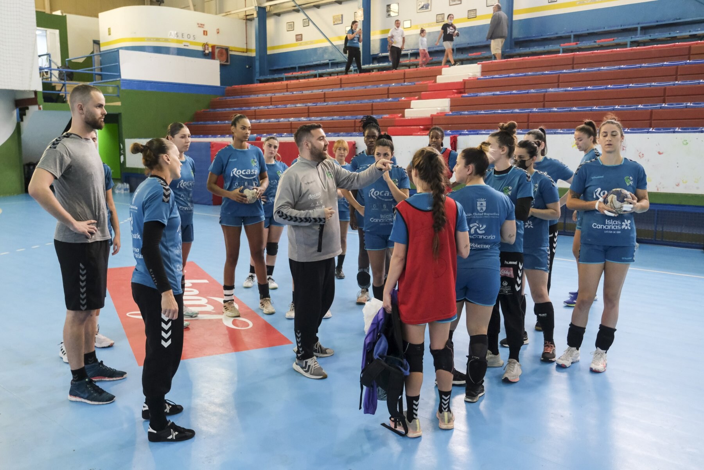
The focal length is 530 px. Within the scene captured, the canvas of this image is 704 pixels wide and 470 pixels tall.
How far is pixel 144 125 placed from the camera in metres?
18.9

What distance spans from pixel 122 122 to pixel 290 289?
578 inches

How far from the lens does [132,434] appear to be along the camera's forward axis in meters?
3.13

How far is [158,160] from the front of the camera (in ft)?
9.50

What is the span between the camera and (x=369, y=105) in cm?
1548

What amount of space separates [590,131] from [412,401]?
3097 mm

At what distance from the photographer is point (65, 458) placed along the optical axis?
2.88 metres

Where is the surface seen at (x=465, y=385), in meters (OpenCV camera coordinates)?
(0.81, 1.07, 3.78)

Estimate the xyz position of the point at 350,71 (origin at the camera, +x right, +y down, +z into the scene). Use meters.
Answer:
(-0.06, -5.95, 19.27)

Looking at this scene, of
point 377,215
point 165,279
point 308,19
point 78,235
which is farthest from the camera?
point 308,19

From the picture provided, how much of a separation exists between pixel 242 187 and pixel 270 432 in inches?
103

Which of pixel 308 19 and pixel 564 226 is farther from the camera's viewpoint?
pixel 308 19

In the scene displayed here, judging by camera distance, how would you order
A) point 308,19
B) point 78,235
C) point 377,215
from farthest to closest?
point 308,19 > point 377,215 > point 78,235

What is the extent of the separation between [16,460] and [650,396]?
3931 millimetres

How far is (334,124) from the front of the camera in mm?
15133

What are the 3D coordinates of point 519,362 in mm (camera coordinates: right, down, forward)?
(1323, 1002, 4172)

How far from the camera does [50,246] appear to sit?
852 centimetres

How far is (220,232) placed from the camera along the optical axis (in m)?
10.1

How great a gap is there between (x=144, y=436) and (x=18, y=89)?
1512 centimetres

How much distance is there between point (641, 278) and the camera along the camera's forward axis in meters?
6.71

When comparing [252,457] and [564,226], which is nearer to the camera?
[252,457]

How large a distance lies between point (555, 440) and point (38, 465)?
286cm

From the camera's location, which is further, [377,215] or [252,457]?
[377,215]
